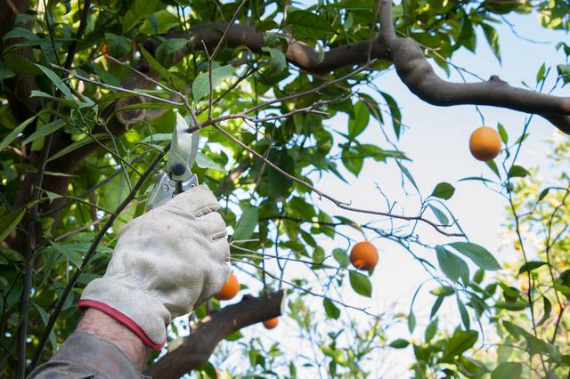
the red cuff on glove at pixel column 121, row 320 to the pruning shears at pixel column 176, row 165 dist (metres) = 0.21
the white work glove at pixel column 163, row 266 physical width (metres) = 0.12
